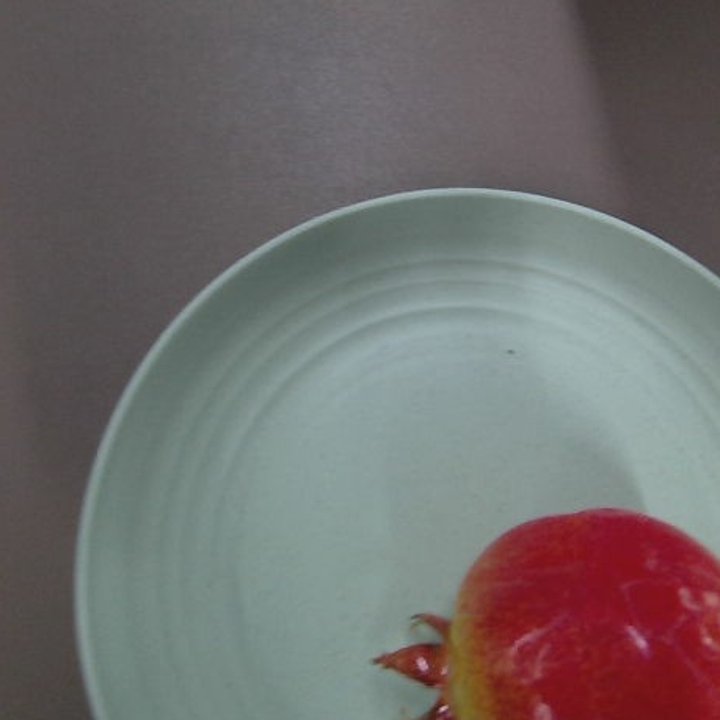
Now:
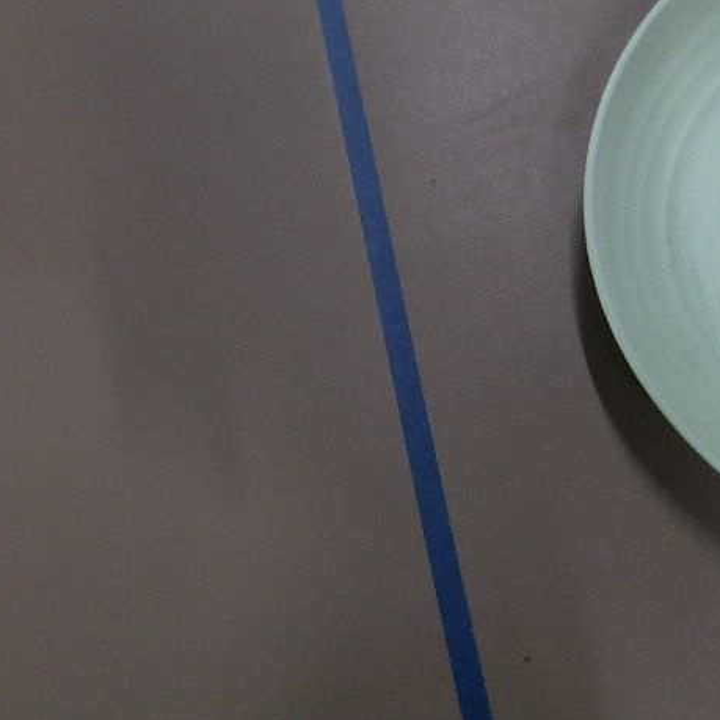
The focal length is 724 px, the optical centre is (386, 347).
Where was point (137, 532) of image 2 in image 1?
out of view
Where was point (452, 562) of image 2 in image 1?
out of view
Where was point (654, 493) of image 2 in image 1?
out of view
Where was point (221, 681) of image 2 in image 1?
out of view
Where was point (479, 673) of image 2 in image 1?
out of view
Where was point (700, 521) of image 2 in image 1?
out of view
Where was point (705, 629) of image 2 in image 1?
out of view
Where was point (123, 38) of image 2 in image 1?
out of view
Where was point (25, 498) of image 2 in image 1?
out of view
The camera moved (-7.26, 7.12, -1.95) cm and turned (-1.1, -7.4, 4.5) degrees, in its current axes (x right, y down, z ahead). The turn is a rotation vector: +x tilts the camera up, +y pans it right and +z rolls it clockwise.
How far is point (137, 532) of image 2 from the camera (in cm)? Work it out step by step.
In image 1: out of view, so can't triangulate
Depth ~ 27.3 cm
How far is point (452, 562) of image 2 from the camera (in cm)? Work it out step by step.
In image 1: out of view, so can't triangulate
Depth ~ 25.5 cm
